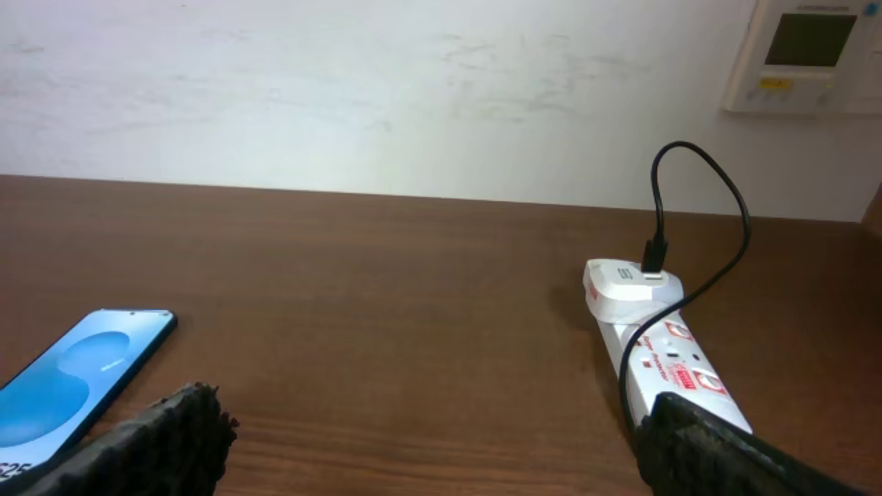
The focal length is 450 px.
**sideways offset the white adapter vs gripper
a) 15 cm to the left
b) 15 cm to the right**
b

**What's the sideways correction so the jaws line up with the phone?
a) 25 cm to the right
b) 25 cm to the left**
b

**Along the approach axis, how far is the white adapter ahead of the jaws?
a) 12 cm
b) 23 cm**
b

